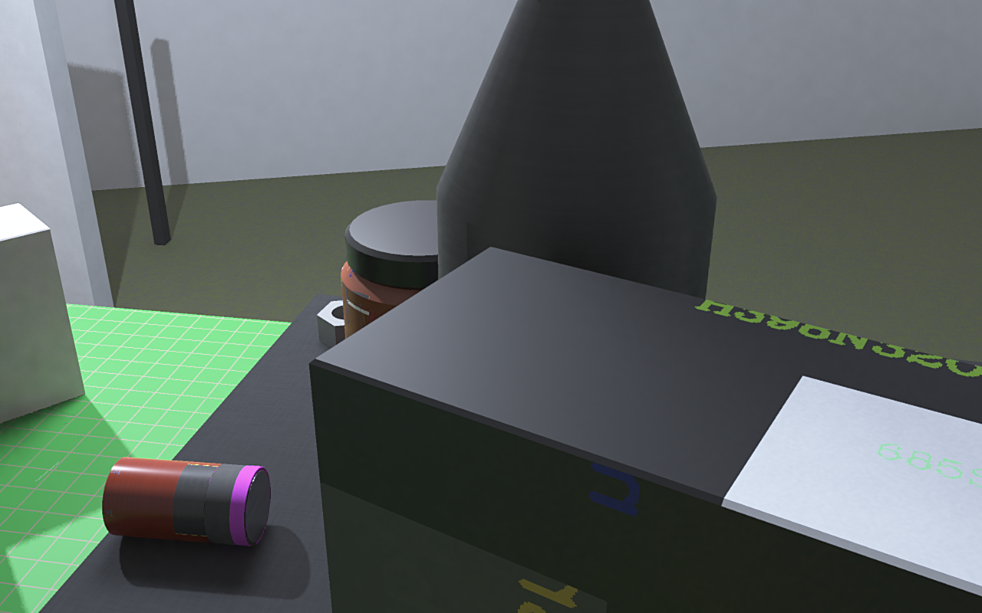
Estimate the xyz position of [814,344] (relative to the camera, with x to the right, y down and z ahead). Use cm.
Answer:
(5.6, 0.7, 17.0)

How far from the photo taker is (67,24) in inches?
126.89

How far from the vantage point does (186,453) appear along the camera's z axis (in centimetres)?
47.3

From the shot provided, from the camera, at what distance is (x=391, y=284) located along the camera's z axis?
0.384 meters

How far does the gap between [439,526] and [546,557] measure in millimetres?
20

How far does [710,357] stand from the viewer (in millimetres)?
166

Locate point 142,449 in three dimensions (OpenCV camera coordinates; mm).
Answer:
(-171, 70, 477)

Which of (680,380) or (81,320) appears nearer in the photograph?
(680,380)

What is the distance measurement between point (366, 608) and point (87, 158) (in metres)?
3.578

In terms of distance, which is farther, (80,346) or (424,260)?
(80,346)

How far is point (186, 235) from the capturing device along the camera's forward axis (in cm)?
310.5

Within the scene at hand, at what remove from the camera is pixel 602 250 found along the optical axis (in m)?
0.234

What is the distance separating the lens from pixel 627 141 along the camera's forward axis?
0.763 ft

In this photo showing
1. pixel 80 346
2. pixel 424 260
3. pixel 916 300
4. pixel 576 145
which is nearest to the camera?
pixel 576 145

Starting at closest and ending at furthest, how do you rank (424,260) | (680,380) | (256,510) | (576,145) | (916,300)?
(680,380) → (576,145) → (424,260) → (256,510) → (916,300)

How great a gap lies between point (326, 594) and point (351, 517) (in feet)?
0.752

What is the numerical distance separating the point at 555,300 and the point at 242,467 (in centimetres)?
26.2

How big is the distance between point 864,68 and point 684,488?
422.4 cm

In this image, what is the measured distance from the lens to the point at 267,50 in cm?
340.2

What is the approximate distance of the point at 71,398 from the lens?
1.696ft

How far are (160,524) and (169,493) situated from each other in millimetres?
14

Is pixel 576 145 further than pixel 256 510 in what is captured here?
No

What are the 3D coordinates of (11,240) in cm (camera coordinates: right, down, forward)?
(-23.0, -3.2, 46.8)
